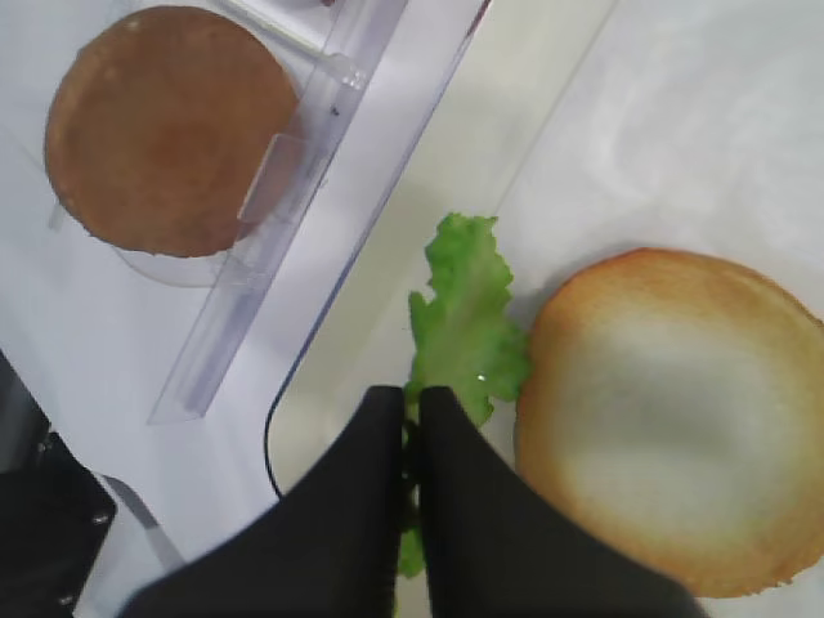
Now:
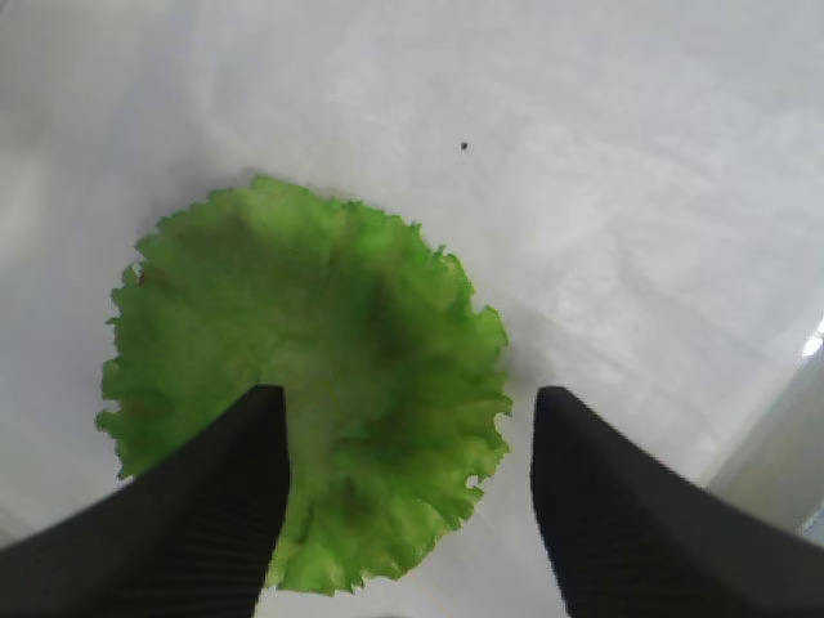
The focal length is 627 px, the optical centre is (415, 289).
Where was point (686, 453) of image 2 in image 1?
out of view
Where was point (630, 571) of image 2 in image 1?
on the gripper
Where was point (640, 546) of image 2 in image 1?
on the gripper
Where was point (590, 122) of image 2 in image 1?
out of view
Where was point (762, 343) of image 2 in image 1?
out of view
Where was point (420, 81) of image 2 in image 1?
out of view
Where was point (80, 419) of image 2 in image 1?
hidden
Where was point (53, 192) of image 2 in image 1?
hidden
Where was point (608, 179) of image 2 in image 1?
out of view
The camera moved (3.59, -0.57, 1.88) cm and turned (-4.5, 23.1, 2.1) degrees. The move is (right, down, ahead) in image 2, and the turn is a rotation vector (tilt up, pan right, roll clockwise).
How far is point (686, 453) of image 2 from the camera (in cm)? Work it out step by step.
Match in image 1: out of view, so can't triangulate
Estimated depth ≈ 17.7 cm
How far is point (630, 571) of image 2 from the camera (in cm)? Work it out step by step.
Match in image 1: it moves with the camera, so can't triangulate
Estimated depth ≈ 7.6 cm
